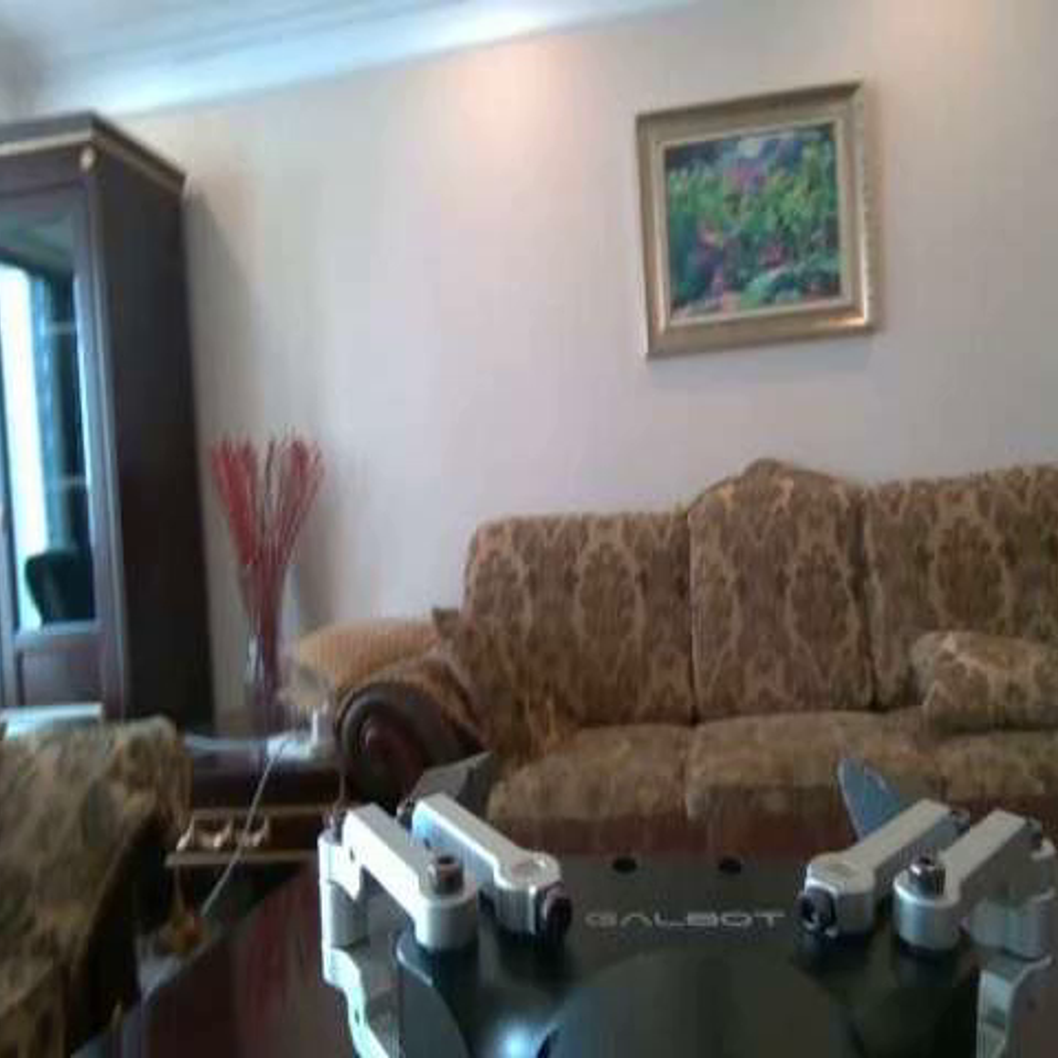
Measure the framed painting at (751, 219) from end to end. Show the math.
Real span ≈ 76.7 cm
Endpoints: (644, 226), (868, 213)
Span in pixels = √((868 − 644)² + (226 − 213)²) = 224 px
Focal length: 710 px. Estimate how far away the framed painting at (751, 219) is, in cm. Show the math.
Distance from the camera = focal length × real span / span in pixels = 710 × 76.7 / 224 = 243.1 cm
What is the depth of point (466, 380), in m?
2.628
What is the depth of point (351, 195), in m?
2.669
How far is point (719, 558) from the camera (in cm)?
222.2
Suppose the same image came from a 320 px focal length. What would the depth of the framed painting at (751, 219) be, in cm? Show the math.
Distance from the camera = focal length × real span / span in pixels = 320 × 76.7 / 224 = 109.6 cm
